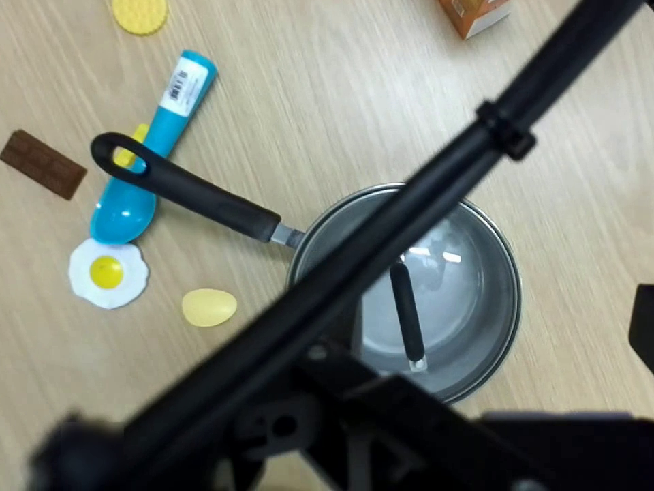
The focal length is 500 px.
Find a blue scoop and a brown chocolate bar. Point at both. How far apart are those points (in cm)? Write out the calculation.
Blue scoop: pixel (167, 129), depth ≈ 41.9 cm
Brown chocolate bar: pixel (41, 164), depth ≈ 43.6 cm
Difference in the image plane ≈ 12.0 cm
Depth difference = 43.6 - 41.9 = 1.7 cm
Straight-line distance = √(difference in the image plane² + depth difference²) = √(12.0² + 1.7²) = 12.1 cm
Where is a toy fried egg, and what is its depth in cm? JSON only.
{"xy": [129, 283], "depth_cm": 45.3}
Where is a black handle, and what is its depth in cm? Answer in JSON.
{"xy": [406, 310], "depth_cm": 32.5}
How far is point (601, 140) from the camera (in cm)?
46.0
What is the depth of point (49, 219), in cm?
45.0
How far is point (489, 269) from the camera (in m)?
0.446
